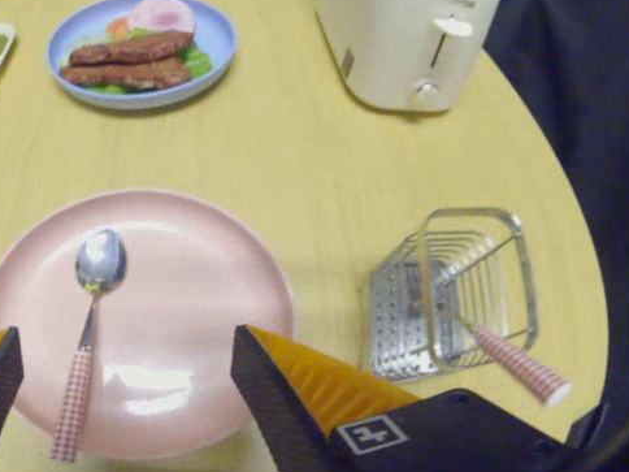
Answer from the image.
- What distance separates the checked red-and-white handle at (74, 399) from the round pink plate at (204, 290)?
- The estimated distance from the round pink plate at (204, 290) to the checked red-and-white handle at (74, 399) is 11.8 cm.
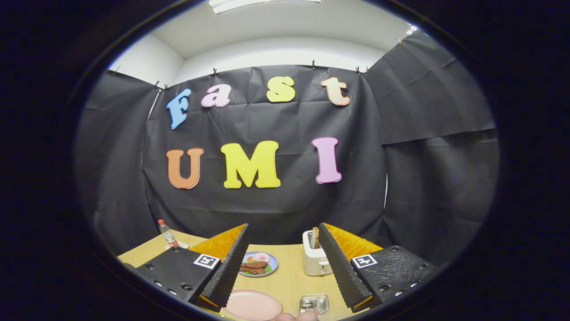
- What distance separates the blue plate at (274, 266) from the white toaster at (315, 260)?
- The estimated distance from the white toaster at (315, 260) to the blue plate at (274, 266) is 23.0 cm.
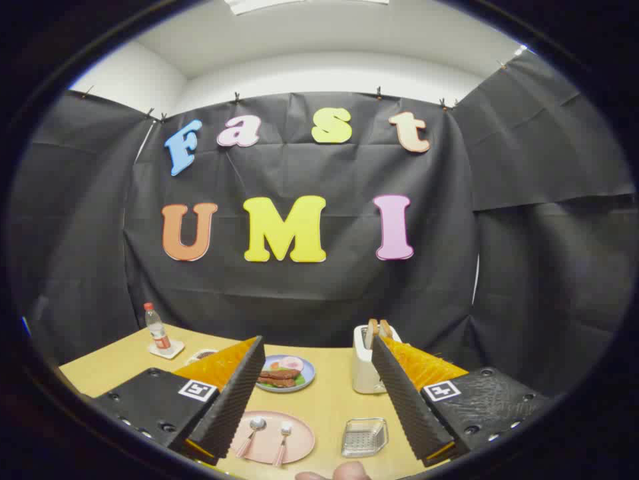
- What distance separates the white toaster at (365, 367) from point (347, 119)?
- The estimated distance from point (347, 119) to the white toaster at (365, 367) is 117.2 cm.
